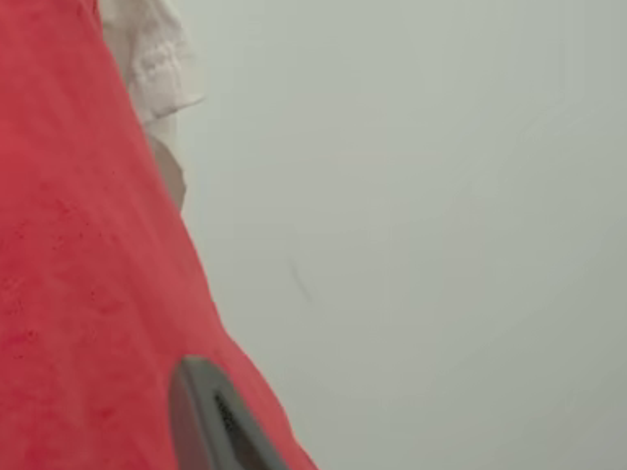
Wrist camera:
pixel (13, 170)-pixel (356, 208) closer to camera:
Pixel (13, 170)
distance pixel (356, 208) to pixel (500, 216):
9cm
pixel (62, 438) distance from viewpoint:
12cm
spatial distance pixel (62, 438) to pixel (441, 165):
48cm
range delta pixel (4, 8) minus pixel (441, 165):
-43cm
